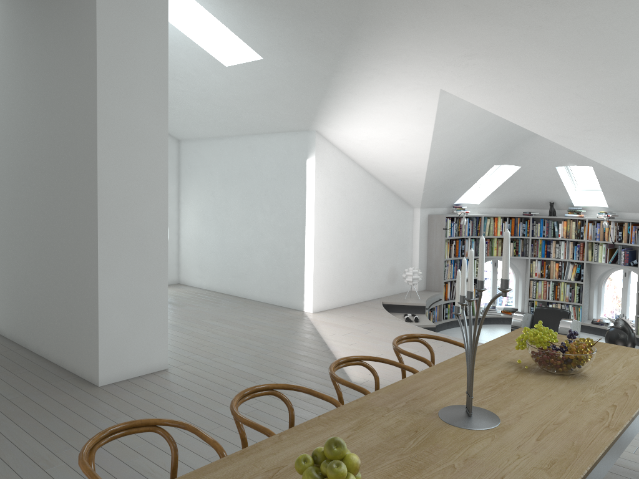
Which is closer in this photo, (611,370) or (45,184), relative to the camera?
(611,370)

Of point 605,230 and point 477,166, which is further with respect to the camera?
point 605,230

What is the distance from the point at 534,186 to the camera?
9863 mm

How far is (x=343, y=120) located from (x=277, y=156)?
1506 millimetres

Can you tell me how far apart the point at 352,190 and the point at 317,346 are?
116 inches

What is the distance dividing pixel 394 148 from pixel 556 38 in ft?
10.5

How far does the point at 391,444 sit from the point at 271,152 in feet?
21.7

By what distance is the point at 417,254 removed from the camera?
385 inches

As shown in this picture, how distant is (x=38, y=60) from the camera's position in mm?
5548

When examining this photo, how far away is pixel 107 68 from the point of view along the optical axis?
4.81m

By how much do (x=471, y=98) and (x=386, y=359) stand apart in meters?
3.38

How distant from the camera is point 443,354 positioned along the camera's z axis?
6.07 meters

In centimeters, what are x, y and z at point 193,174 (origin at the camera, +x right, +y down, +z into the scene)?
(-222, -86, 978)

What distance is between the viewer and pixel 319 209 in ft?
26.1

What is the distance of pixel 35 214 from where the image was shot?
5.73m

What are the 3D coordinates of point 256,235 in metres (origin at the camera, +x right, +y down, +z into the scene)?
(-1.00, 0.20, 8.72)

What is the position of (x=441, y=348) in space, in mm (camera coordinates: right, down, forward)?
(1385, 1432, 6282)

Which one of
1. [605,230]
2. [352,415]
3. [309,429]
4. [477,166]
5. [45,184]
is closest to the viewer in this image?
[309,429]

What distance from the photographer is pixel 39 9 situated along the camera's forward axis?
5.50 meters

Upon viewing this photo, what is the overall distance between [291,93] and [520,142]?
3.87 m

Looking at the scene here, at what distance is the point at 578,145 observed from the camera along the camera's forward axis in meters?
6.10

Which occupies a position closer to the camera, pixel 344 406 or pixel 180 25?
pixel 344 406

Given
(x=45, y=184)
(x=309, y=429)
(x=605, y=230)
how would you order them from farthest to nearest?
(x=605, y=230) > (x=45, y=184) > (x=309, y=429)
